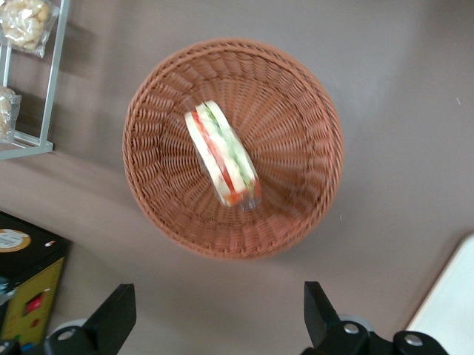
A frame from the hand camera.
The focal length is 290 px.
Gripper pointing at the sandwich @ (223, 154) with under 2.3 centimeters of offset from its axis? No
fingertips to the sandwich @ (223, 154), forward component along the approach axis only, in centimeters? 17.7 centimeters
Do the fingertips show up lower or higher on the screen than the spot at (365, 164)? Lower
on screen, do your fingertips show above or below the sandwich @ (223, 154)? Below
